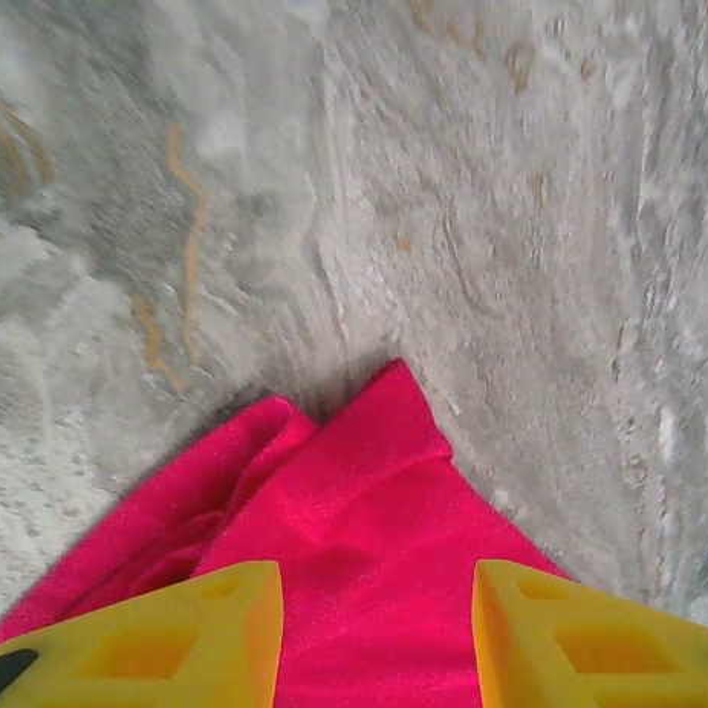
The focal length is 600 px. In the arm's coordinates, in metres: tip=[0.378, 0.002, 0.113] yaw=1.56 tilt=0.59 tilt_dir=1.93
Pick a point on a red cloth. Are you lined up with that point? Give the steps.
Red cloth: pixel (376, 531)
Spot straight below the gripper: (197, 419)
Offset right in the picture ≈ 0.060 m
Offset up in the picture ≈ -0.052 m
Picture right, in the arm's axes = (cos(yaw), sin(yaw)) = (cos(1.56), sin(1.56)) = (0.011, 1.000)
Picture up, in the arm's axes = (-sin(yaw), cos(yaw)) = (-1.000, 0.011)
Move = offset right × picture right + offset up × picture up = 0.060 × (0.011, 1.000) + (-0.052) × (-1.000, 0.011) = (0.053, 0.059) m
Target = tip + move = (0.378, 0.002) + (0.053, 0.059) = (0.431, 0.061) m
Length of the move = √(0.053² + 0.059²) = 0.079 m
Lined up (within 0.02 m)? 0.079 ≥ 0.02, so no
